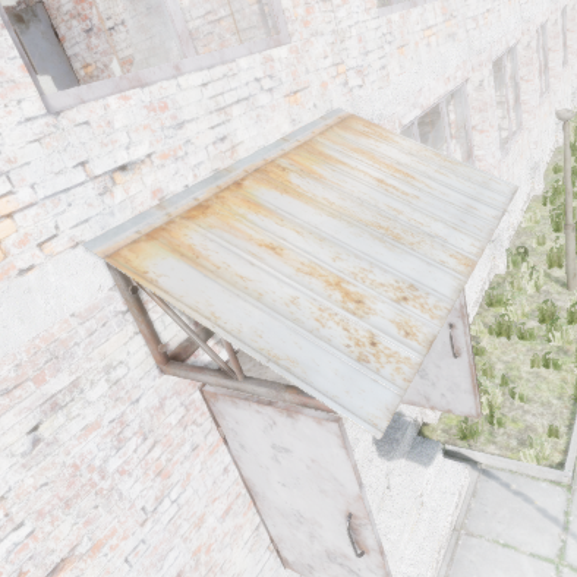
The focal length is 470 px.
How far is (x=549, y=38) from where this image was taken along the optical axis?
1460cm

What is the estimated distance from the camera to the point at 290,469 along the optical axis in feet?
11.1

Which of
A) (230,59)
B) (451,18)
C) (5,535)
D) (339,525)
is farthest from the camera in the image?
(451,18)

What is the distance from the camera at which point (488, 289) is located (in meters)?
8.83

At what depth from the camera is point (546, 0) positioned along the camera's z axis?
44.9 ft

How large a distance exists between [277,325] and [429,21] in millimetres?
6148

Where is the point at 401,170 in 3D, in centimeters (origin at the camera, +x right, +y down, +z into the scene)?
(99, -103, 405)

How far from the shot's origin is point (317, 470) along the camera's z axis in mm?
3179

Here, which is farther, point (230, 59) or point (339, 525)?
point (230, 59)

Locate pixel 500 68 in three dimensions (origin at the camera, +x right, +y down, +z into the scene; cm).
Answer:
(1250, -1301, 2725)

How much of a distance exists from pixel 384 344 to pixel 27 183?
6.80ft

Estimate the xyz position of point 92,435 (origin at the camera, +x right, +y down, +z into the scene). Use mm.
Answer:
(-1159, 873, 2818)

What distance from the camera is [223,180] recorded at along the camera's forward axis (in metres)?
3.44

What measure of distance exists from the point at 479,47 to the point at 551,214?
198 inches

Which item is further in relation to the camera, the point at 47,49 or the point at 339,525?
the point at 47,49

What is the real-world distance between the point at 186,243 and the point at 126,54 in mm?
4469

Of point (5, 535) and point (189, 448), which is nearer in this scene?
point (5, 535)

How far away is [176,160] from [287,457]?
2.20m

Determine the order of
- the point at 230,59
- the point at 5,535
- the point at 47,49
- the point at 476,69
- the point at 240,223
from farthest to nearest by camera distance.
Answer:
the point at 476,69 > the point at 47,49 > the point at 230,59 > the point at 240,223 > the point at 5,535

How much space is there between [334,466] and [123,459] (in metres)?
1.34

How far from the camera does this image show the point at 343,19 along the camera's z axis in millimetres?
4644

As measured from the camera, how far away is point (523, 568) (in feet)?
16.1

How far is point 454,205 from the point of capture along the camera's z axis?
3777mm
